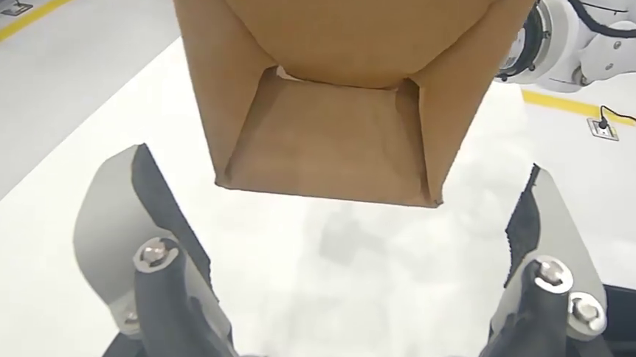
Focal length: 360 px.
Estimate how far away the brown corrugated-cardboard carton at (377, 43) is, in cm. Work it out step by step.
Physical span ≈ 7.7 cm
Edge pixels: (179, 23), (503, 57)
Span in pixels = √((503 − 179)² + (57 − 23)²) = 326 px
Distance from the camera = focal length × physical span ÷ span in pixels = 360 × 7.7 ÷ 326 = 8.5 cm
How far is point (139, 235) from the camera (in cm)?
8.0
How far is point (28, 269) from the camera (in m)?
0.30
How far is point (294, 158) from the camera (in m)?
0.12
